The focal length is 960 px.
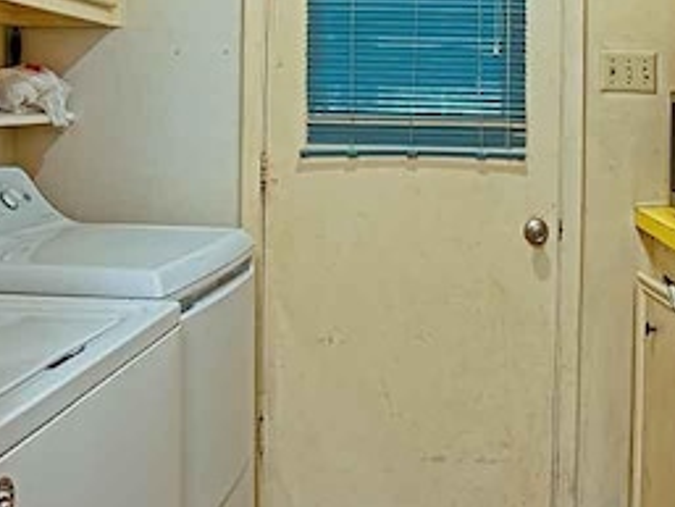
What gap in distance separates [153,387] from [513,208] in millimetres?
1253

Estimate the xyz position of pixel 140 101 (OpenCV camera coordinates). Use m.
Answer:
(-0.52, -0.41, 2.56)

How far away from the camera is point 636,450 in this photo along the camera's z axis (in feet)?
8.40

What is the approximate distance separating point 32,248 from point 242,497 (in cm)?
84

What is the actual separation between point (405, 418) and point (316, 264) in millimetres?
492

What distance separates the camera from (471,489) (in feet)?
8.91

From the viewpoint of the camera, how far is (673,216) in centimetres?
232

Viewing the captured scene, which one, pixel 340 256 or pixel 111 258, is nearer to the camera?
pixel 111 258

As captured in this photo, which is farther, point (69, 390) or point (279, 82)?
point (279, 82)

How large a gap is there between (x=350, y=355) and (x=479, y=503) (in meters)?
0.53

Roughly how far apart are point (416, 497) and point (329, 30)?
1.30 metres

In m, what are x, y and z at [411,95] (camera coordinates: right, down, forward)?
(0.20, -0.43, 2.56)

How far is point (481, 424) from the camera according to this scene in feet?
8.82

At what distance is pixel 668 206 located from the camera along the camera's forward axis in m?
2.48

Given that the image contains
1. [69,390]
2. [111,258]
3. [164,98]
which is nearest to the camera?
[69,390]

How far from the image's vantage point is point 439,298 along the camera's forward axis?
2654 mm

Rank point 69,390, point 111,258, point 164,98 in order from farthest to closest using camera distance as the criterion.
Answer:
point 164,98, point 111,258, point 69,390

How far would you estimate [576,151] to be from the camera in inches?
99.8

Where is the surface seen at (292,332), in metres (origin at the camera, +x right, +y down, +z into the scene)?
(-0.12, 0.21, 2.70)

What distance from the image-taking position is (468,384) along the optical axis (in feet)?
8.79

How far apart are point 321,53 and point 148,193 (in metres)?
0.59

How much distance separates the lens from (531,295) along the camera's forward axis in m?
2.62

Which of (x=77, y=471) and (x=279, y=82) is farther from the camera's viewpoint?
(x=279, y=82)
